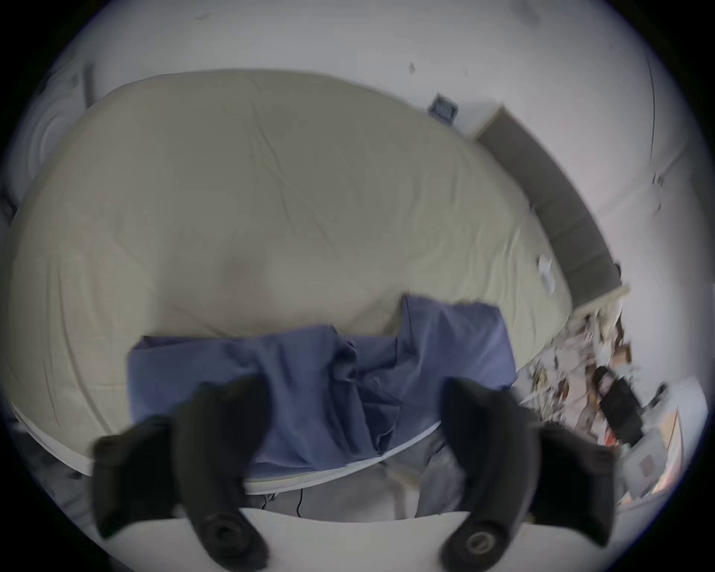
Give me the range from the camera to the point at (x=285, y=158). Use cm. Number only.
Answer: 27.1
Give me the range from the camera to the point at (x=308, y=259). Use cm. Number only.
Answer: 22.8
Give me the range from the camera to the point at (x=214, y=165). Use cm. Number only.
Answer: 21.7
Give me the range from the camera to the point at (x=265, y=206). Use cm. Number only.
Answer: 22.9
